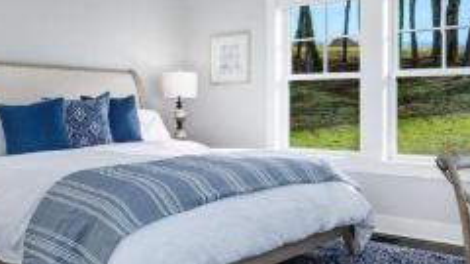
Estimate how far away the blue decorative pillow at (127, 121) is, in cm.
443.0
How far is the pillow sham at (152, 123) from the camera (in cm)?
485.9
